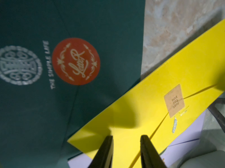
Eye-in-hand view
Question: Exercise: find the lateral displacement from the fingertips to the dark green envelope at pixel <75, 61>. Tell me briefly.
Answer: Best guess: 3.7 cm left.

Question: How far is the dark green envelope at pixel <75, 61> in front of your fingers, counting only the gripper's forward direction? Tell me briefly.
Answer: About 0.5 cm along the axis.

